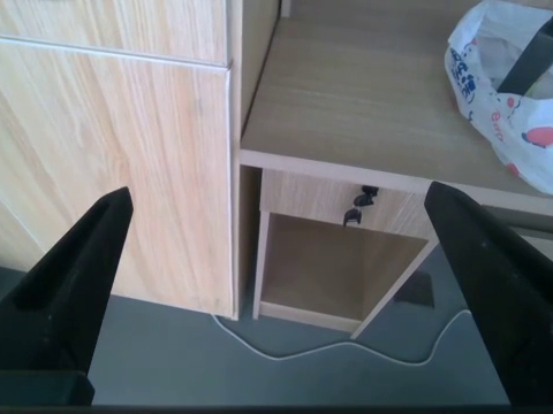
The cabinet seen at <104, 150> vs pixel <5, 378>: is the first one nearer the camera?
no
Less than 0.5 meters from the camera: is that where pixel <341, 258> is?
no
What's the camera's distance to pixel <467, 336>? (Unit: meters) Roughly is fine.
1.12 meters
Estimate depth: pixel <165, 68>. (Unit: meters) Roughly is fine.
0.40 meters
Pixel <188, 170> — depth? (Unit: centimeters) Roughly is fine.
53 centimeters
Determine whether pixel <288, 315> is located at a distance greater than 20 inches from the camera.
yes
